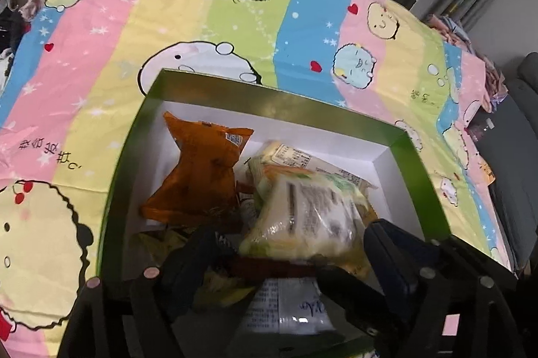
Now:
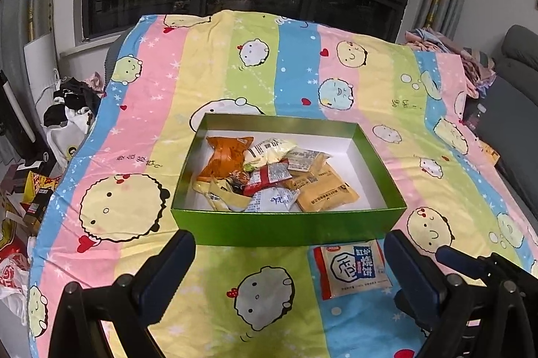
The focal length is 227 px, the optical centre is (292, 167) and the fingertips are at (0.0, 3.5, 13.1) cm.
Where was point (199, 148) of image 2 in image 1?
[147, 134]
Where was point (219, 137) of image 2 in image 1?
[189, 122]
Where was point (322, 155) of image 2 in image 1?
[365, 184]
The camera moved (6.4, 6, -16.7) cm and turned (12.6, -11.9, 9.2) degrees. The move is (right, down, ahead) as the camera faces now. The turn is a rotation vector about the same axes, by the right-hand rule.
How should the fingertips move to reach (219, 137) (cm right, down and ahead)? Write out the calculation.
Match in image 1: (189, 122)
Lens distortion: small
Without the rotation = (189, 122) rotated by (-12.6, 11.9, -9.2) degrees = (241, 186)
Shift in y = 186 - 137 = 49 px
Pixels from centre = 186 - 167 = 19 px
Depth = (focal length * move down - pixels from centre * move ahead) / shift = (227 * 6 - 19 * (-16.7)) / 49 = (1362 - (-317.3)) / 49 = 1679.3 / 49 = 34.3 cm
Right of the camera ≈ -11.6 cm
Down from the camera ≈ -4.8 cm
From the fingertips = (right, down, depth) - fingertips = (-11.6, -4.8, 34.3) - (0.0, 3.5, 13.1) = (-11.6, -8.3, 21.2) cm
Between the fingers? no
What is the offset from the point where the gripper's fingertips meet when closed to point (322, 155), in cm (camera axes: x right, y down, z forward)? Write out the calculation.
Match in image 1: (365, 184)
Lens distortion: small
Without the rotation = (365, 184) rotated by (-12.6, 11.9, -9.2) degrees = (432, 222)
Shift in x = 432 - 322 = 110 px
Pixels from centre = 432 - 292 = 140 px
Depth = (focal length * move right - pixels from centre * move ahead) / shift = (227 * 6.4 - 140 * (-16.7)) / 110 = (1452.8 - (-2338)) / 110 = 3790.8 / 110 = 34.5 cm
Right of the camera = (x - centre x) * depth / focal length = (322 - 292) * 34.5 / 227 = 4.6 cm
Down from the camera = (y - centre y) * depth / focal length = (155 - 167) * 34.5 / 227 = -1.8 cm
From the fingertips = (right, down, depth) - fingertips = (4.6, -1.8, 34.5) - (0.0, 3.5, 13.1) = (4.6, -5.3, 21.4) cm
Between the fingers? no
